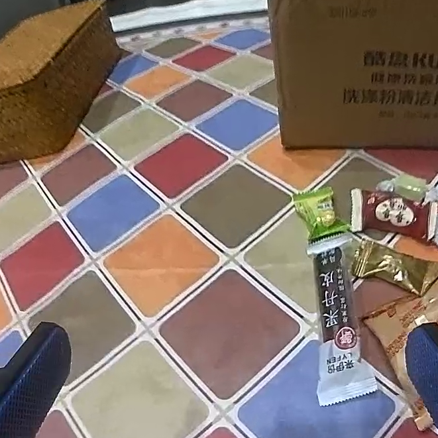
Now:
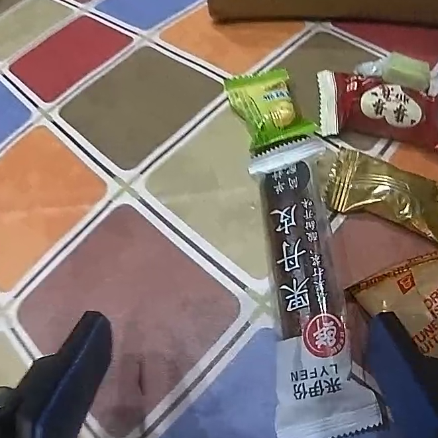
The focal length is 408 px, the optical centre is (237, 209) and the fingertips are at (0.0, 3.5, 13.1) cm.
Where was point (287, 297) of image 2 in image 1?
[326, 320]
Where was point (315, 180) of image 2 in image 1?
[346, 258]
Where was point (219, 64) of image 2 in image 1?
[288, 181]
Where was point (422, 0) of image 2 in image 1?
[426, 131]
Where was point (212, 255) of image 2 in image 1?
[284, 299]
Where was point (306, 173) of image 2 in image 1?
[340, 254]
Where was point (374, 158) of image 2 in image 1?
[382, 245]
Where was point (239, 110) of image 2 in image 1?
[302, 215]
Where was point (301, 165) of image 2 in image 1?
[338, 249]
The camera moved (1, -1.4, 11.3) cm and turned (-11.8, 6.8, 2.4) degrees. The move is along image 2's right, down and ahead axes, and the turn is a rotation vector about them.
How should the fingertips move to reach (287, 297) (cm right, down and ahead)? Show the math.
Same point in image 1: (326, 320)
Lens distortion: small
Corrected for the turn = (326, 320) rotated by (11.8, -6.8, -2.4) degrees = (277, 230)
Shift in y = 230 − 297 = -67 px
Pixels from centre = 230 − 209 = 21 px
Depth = (focal length × move down − pixels from centre × move ahead) / shift = (408 × (-1.4) − 21 × 11.3) / (-67) = (-571.2 − 237.3) / (-67) = -808.5 / (-67) = 12.1 cm
Right of the camera = (x − centre x) × depth / focal length = (287 − 237) × 12.1 / 408 = 1.5 cm
Down from the camera = (y − centre y) × depth / focal length = (297 − 209) × 12.1 / 408 = 2.6 cm
From the fingertips = (right, down, depth) − fingertips = (1.5, 2.6, 12.1) − (0.0, 3.5, 13.1) = (1.5, -0.9, -1.0) cm
If I closed now, would that point be between the fingertips? maybe
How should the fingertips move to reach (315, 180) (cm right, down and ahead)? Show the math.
Same point in image 1: (346, 258)
Lens distortion: too large to triangulate
Depth ≈ 14.9 cm
Right of the camera = (x − centre x) × depth / focal length = (315 − 237) × 14.9 / 408 = 2.8 cm
Down from the camera = (y − centre y) × depth / focal length = (180 − 209) × 14.9 / 408 = -1.1 cm
From the fingertips = (right, down, depth) − fingertips = (2.8, -1.1, 14.9) − (0.0, 3.5, 13.1) = (2.8, -4.6, 1.8) cm
If I closed now, would that point be between the fingertips? no
